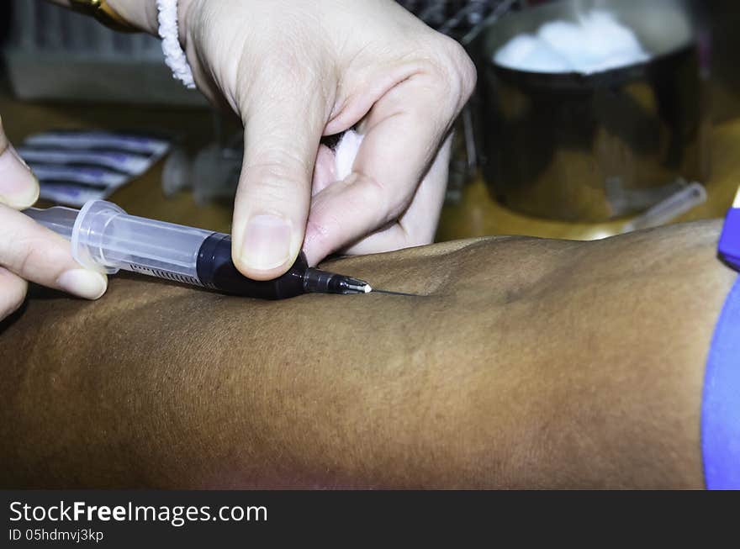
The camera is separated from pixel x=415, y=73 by 48 centimetres.
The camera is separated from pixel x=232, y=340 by 41 centimetres.
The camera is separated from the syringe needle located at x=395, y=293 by 41 centimetres.
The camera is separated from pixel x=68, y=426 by 42 centimetres.
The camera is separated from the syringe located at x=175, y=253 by 43 centimetres.
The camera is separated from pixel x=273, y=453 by 38 centimetres.
